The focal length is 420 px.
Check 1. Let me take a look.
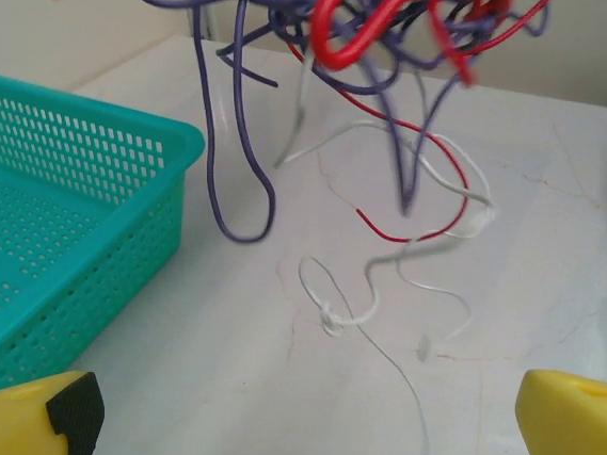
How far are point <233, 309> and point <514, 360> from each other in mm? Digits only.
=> 207
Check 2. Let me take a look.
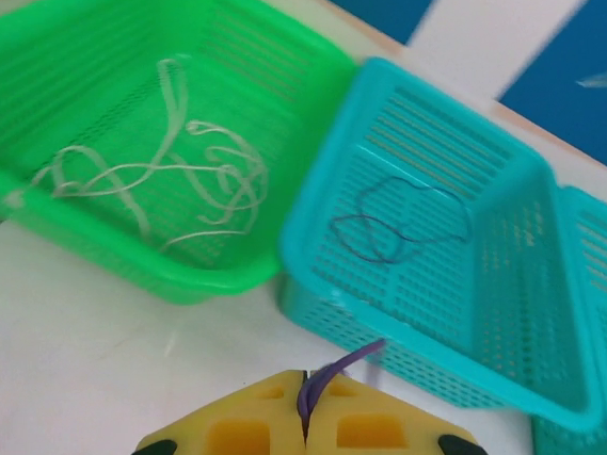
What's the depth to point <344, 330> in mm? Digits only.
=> 314
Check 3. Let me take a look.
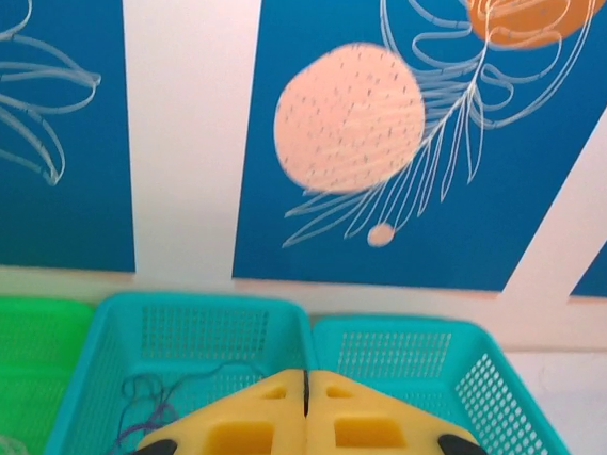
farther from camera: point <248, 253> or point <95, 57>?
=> point <248, 253>
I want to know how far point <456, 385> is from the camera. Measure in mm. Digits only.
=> 608
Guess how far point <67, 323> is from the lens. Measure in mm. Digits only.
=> 511
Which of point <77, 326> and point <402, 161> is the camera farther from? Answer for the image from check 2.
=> point <402, 161>
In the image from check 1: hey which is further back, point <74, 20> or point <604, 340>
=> point <74, 20>
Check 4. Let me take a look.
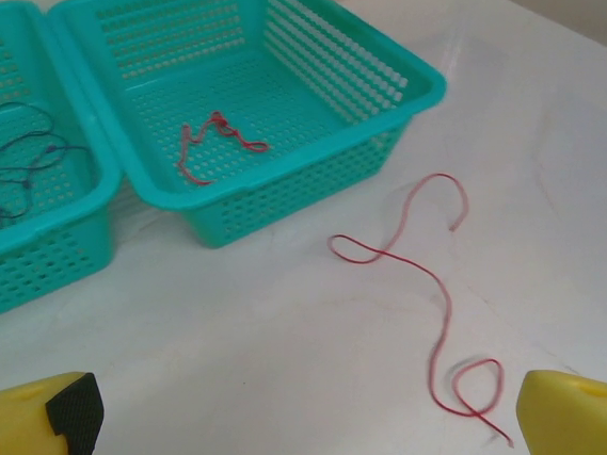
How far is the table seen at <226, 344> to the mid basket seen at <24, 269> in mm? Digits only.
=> 152
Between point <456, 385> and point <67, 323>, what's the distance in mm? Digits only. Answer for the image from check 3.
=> 536
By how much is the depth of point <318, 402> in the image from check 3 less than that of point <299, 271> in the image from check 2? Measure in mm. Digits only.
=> 183
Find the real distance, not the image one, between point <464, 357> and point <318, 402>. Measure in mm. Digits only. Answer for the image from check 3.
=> 597
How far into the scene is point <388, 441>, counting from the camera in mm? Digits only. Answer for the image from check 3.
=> 73
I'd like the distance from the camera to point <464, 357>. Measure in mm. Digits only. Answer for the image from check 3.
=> 603
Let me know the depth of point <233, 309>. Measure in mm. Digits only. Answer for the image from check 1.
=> 326
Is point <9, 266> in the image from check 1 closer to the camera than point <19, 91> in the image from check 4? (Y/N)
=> Y
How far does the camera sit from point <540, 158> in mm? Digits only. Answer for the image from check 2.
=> 504
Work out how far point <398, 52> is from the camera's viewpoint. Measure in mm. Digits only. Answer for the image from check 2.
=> 499
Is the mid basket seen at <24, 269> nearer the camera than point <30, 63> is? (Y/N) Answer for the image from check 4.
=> Y
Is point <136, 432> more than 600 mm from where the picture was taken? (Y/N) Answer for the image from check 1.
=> N
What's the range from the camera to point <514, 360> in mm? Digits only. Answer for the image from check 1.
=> 288
